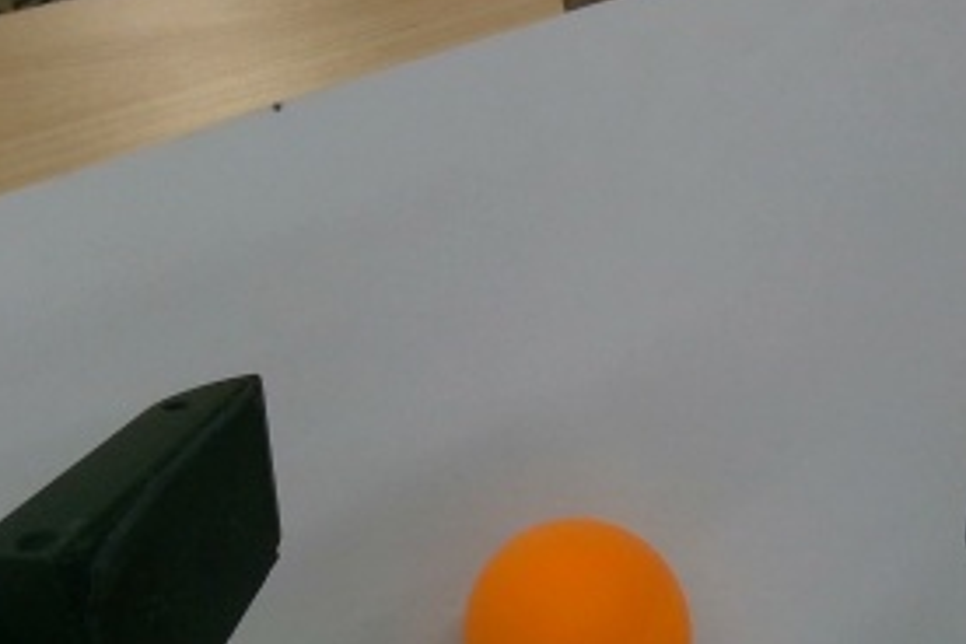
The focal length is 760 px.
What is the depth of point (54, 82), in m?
0.243
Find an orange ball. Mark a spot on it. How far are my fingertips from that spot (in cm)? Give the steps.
Where the fingertips would meet: pixel (610, 412), depth ≈ 11.2 cm
Orange ball: pixel (582, 638), depth ≈ 12.3 cm
Forward = object depth - fingertip depth = 12.3 - 11.2 = 1.1 cm
Right of the fingertips ≈ -0.3 cm
Down from the fingertips ≈ 3.7 cm
Total distance = sqrt(forward^2 + right^2 + down^2) = sqrt(1.1^2 + (-0.3)^2 + 3.7^2) = 3.9 cm
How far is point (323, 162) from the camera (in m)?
0.211
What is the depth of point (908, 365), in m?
0.203
